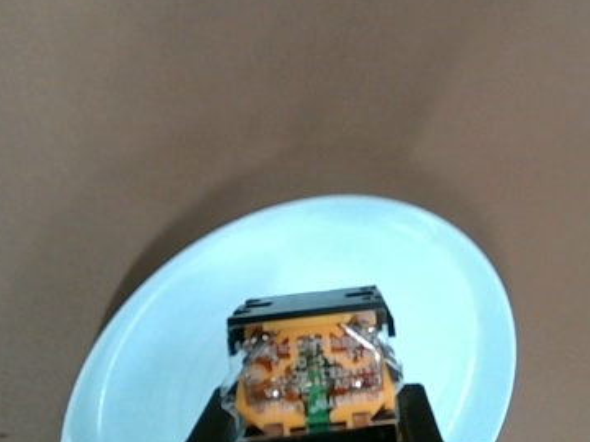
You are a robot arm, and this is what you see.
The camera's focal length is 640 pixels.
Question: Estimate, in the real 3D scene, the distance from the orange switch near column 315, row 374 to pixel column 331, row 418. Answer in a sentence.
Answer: A straight line from the orange switch near column 315, row 374 to pixel column 331, row 418 would be 1 centimetre long.

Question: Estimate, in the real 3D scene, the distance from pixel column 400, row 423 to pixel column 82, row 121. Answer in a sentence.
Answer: A straight line from pixel column 400, row 423 to pixel column 82, row 121 would be 14 centimetres long.

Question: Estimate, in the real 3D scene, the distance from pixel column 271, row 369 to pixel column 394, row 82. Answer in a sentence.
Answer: A straight line from pixel column 271, row 369 to pixel column 394, row 82 would be 13 centimetres long.

